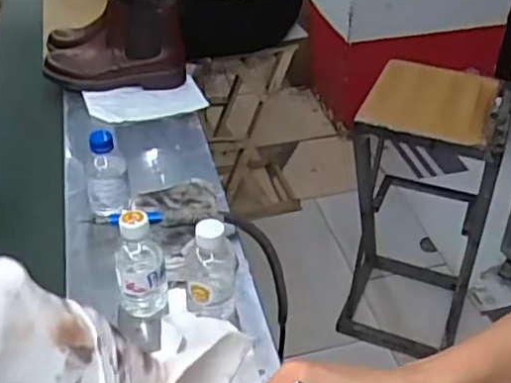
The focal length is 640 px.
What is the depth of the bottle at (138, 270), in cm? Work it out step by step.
Edges: (134, 209), (145, 318)
Actual size ≈ 13.2 cm
Size in the image = sqrt((145 - 134)^2 + (318 - 209)^2) = 110 px
Distance from the camera = focal length * actual size / size in the image = 640 * 13.2 / 110 = 76.8 cm
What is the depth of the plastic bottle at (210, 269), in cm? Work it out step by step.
Edges: (210, 218), (210, 317)
Actual size ≈ 11.7 cm
Size in the image = 317 - 218 = 99 px
Distance from the camera = focal length * actual size / size in the image = 640 * 11.7 / 99 = 75.6 cm
